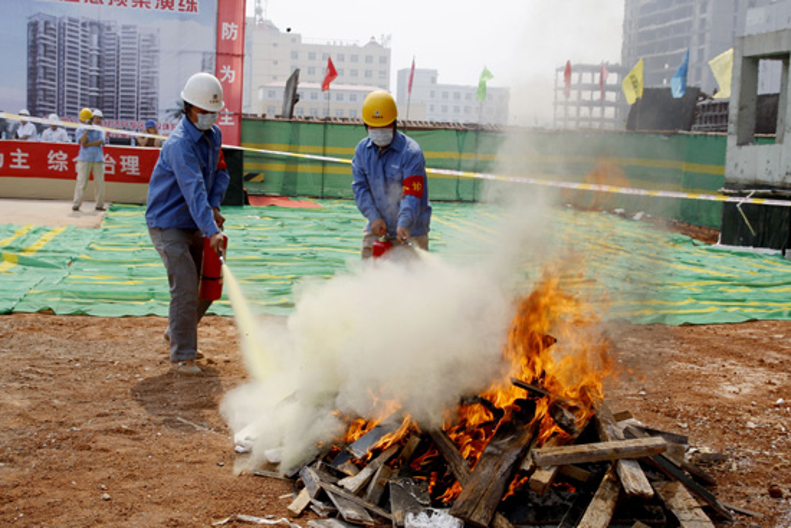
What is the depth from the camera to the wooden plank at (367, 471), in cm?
392.6
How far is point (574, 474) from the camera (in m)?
3.79
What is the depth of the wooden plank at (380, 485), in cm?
385.9
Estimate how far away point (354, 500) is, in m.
3.81
